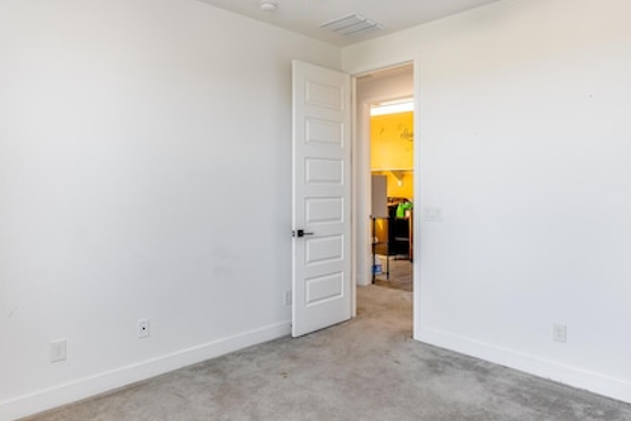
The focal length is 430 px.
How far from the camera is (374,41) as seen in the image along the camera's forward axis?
412 centimetres

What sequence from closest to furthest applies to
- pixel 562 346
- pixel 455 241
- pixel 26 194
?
pixel 26 194
pixel 562 346
pixel 455 241

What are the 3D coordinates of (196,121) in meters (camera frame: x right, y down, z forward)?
(-0.93, -0.70, 3.31)

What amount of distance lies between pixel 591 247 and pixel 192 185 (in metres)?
2.84

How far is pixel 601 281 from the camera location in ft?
9.27

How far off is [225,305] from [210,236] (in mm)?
589

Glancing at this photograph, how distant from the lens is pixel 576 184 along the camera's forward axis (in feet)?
9.56

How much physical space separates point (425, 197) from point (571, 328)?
1443 millimetres

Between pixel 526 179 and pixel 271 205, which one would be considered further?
pixel 271 205

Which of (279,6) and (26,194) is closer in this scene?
(26,194)

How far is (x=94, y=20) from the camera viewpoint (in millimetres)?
2770

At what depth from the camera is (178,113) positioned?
3.20 meters

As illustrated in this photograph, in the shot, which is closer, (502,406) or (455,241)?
(502,406)

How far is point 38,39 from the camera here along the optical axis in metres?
2.55

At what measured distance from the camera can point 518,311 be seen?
3.24 m

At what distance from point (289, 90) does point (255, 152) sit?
2.34ft

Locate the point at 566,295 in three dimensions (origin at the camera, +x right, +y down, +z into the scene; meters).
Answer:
(1.73, 0.58, 2.99)

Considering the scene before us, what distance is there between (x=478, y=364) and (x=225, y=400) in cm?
190

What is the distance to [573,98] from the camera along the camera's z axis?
115 inches

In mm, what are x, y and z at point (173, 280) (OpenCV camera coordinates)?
(-1054, 516, 3214)

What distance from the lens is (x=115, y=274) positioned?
115 inches

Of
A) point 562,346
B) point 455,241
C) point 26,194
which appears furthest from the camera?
point 455,241

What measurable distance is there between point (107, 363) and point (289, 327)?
1.59 meters
